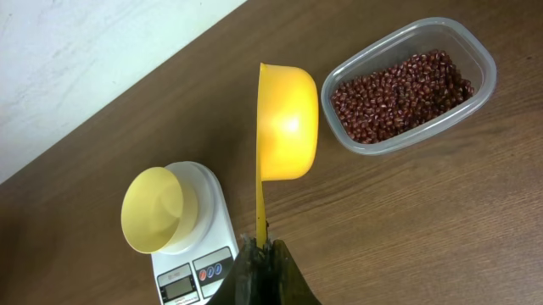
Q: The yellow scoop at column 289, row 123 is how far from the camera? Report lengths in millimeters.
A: 113 millimetres
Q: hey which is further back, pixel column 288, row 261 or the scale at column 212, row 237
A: The scale at column 212, row 237
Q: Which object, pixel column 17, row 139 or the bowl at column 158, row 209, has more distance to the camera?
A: Pixel column 17, row 139
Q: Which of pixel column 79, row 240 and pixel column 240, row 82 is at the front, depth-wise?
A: Pixel column 240, row 82
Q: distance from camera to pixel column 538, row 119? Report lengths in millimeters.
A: 289 millimetres
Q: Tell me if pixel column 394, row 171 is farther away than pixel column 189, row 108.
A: No
